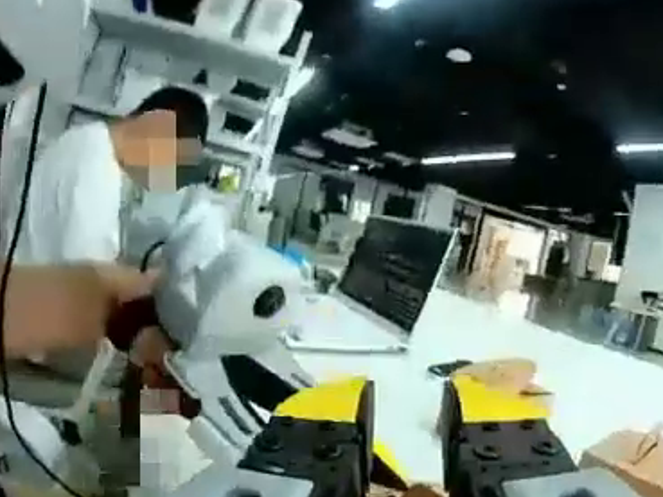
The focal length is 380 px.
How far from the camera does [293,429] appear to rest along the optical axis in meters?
0.089

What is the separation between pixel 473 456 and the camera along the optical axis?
71mm

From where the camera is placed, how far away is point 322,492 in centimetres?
6.4

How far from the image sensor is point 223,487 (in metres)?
0.060

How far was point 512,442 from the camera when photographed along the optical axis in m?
0.073

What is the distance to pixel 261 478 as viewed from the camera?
2.55 inches

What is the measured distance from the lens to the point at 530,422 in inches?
3.10

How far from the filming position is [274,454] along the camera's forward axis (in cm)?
7.7

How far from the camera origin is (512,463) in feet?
0.215
